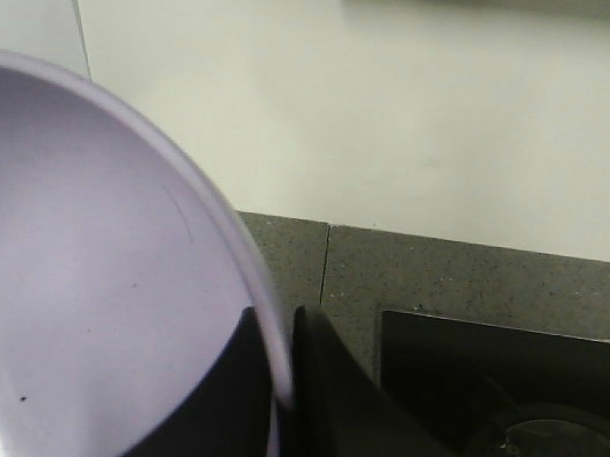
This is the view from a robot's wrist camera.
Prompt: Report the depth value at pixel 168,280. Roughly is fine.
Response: 6in

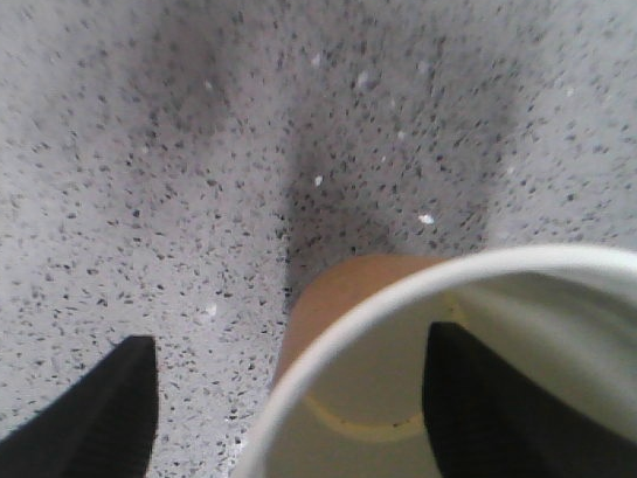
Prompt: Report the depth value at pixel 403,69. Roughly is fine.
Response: 8in

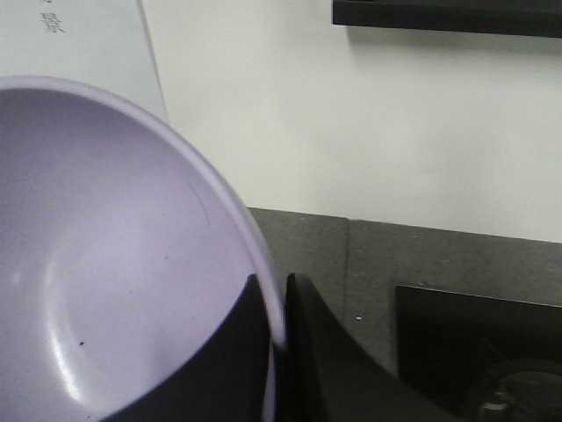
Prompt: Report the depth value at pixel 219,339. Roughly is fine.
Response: 3in

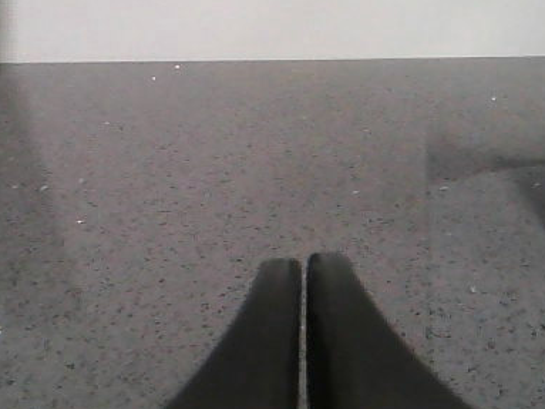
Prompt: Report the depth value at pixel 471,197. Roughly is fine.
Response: 15in

